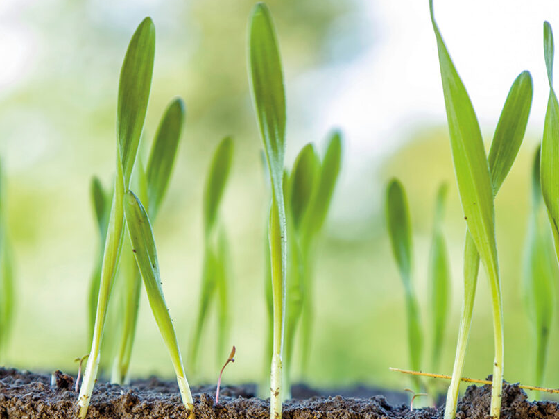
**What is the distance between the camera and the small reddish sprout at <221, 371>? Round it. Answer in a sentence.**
The small reddish sprout at <221, 371> lies at roughly 14cm from the camera.

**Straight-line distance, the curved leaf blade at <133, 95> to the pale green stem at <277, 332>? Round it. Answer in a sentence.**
From the curved leaf blade at <133, 95> to the pale green stem at <277, 332> it is 5cm.

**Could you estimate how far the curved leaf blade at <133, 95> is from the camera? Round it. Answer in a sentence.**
The curved leaf blade at <133, 95> lies at roughly 14cm from the camera.

